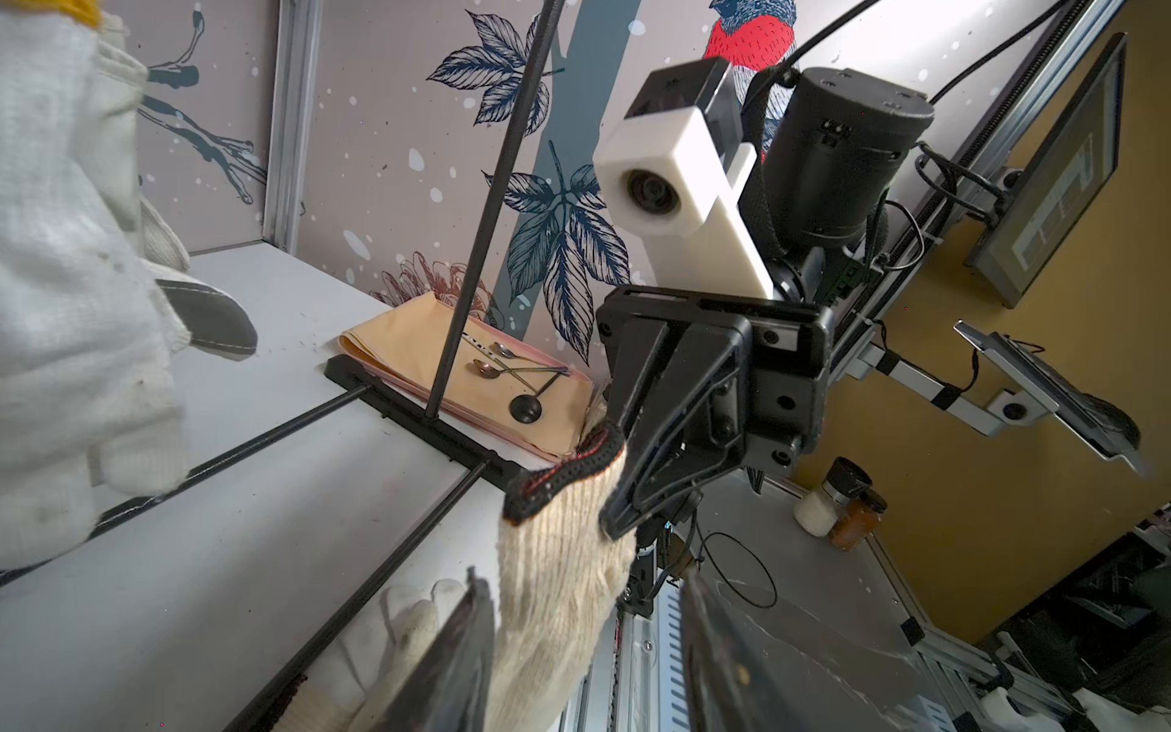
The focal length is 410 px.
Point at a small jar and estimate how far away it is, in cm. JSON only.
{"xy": [855, 524], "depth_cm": 70.3}
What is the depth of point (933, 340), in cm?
71.1
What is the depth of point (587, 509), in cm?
12.1
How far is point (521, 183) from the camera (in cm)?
71.5
